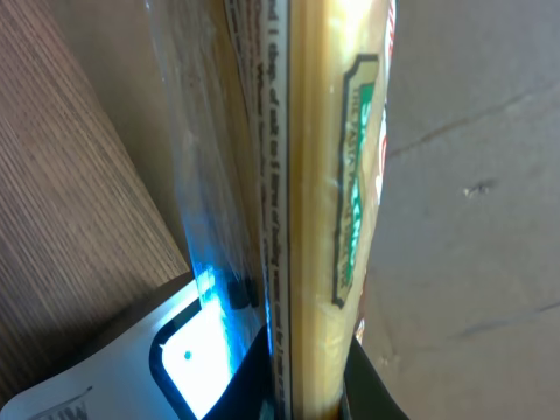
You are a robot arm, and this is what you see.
1. I want the one farther from the camera, the point at (123, 36) or the point at (449, 33).
the point at (123, 36)
2. For the point at (433, 338) and the point at (426, 47), which is farther from the camera?
the point at (433, 338)
3. How distant is the point at (426, 47) from the point at (42, 351), in cm?
27.4 centimeters
4. From where this photo was taken, how far away is the point at (42, 351), in cm?
19.4 centimeters
5. What's the distance to the point at (450, 226) from the camera position, in cm?
25.3 centimeters
